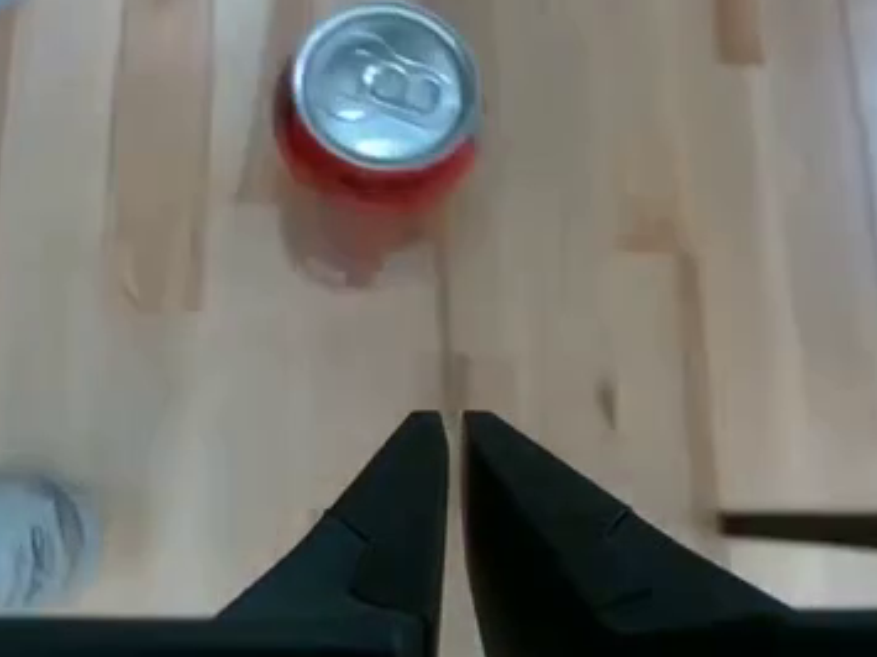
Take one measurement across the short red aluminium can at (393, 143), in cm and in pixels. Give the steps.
Actual span ~ 5.7 cm
Edges: (280, 143), (475, 143)
Apparent span = 475 - 280 = 195 px
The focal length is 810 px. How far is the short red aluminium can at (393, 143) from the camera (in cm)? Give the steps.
Depth = focal length * actual span / apparent span = 810 * 5.7 / 195 = 23.7 cm
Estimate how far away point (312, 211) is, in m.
0.35
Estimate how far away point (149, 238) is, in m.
0.34
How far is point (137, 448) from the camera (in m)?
0.32
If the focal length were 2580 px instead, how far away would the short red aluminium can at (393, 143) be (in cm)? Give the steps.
Depth = focal length * actual span / apparent span = 2580 * 5.7 / 195 = 75.4 cm
